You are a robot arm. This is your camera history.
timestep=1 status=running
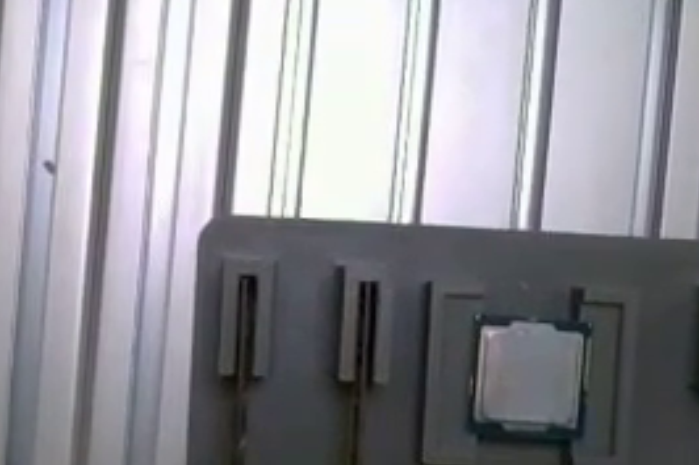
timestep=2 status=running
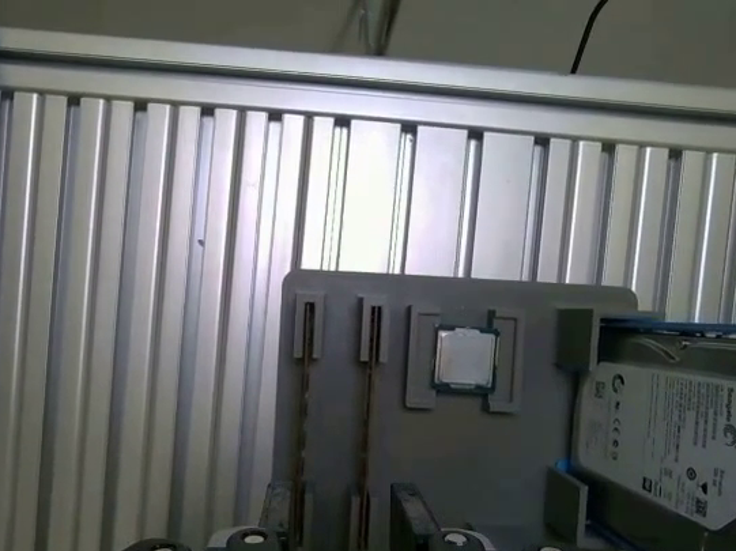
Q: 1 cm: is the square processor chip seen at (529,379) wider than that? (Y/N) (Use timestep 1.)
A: Y.
